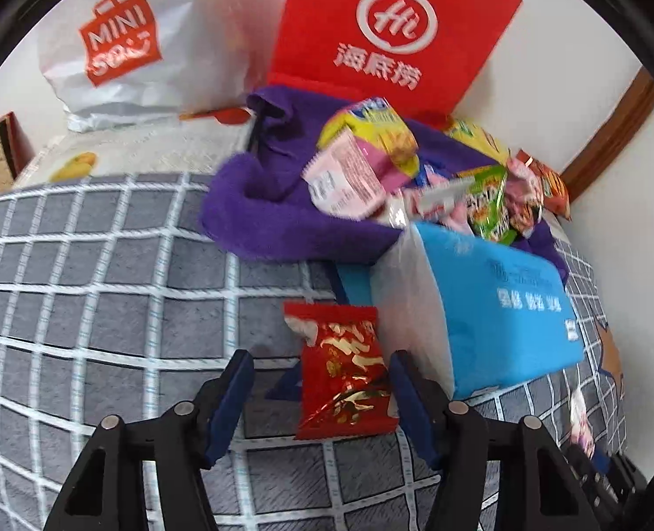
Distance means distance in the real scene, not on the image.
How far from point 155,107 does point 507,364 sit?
35.8 cm

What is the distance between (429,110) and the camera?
0.908 ft

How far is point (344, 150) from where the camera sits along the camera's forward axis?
0.551ft

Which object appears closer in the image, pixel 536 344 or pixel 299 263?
pixel 536 344

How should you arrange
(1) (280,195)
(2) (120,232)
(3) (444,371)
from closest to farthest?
(3) (444,371) → (2) (120,232) → (1) (280,195)

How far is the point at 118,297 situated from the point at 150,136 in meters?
0.180

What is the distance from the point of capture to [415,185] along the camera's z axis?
235 millimetres

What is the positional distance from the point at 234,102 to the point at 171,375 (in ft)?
0.950

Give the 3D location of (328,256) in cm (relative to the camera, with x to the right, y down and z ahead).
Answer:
(0.1, -0.5, 15.3)

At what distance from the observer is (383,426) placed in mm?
104

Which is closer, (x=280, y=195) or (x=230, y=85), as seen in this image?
(x=280, y=195)

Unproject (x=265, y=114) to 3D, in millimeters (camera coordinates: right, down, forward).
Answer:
(-53, -135, 208)

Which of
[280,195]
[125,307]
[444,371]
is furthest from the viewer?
[280,195]

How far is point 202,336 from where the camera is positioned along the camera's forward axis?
12.0cm

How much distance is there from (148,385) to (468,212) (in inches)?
11.36

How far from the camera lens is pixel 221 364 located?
115 mm

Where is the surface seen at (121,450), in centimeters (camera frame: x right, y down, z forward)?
(-5.8, 5.0, 4.5)

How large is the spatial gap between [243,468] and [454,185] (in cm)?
18.7

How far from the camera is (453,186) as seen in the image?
0.145 m

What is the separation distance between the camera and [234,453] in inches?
3.68

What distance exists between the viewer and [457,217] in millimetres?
214

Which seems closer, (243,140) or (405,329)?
(405,329)

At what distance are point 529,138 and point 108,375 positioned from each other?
2.282 ft
